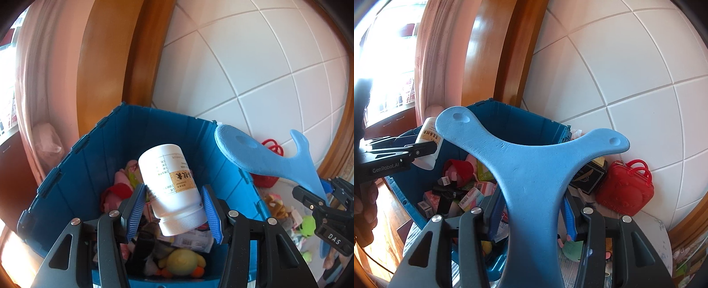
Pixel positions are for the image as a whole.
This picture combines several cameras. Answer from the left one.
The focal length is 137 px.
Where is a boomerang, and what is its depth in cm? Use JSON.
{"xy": [254, 159], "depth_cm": 10.9}
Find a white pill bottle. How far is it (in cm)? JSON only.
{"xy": [170, 188], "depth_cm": 10.5}
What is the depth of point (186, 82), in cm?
62.8
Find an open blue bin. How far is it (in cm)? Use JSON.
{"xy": [93, 166], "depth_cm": 29.5}
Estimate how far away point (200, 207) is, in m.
0.105
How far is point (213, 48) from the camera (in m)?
0.512
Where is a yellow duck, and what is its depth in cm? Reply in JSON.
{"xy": [181, 261], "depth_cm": 22.4}
